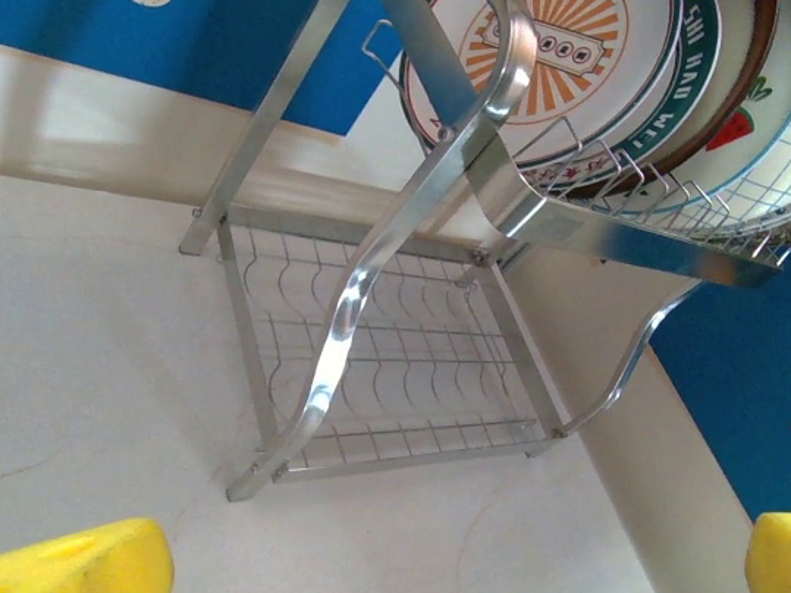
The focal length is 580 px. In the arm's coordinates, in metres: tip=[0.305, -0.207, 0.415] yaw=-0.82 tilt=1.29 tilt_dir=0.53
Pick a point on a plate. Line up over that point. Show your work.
Plate: pixel (678, 88)
Where the gripper would land: below the picture
Error right in the picture ≈ 0.148 m
Error up in the picture ≈ 0.311 m
Picture right, in the arm's axes = (cos(yaw), sin(yaw)) = (cos(-0.82), sin(-0.82)) = (0.682, -0.731)
Picture up, in the arm's axes = (-sin(yaw), cos(yaw)) = (0.731, 0.682)
Move = error right × picture right + error up × picture up = 0.148 × (0.682, -0.731) + 0.311 × (0.731, 0.682) = (0.328, 0.104) m
Goal = tip + move = (0.305, -0.207) + (0.328, 0.104) = (0.633, -0.103) m
Length of the move = √(0.328² + 0.104²) = 0.344 m
Lined up before moving (within 0.02 m)? 0.344 ≥ 0.02, so no
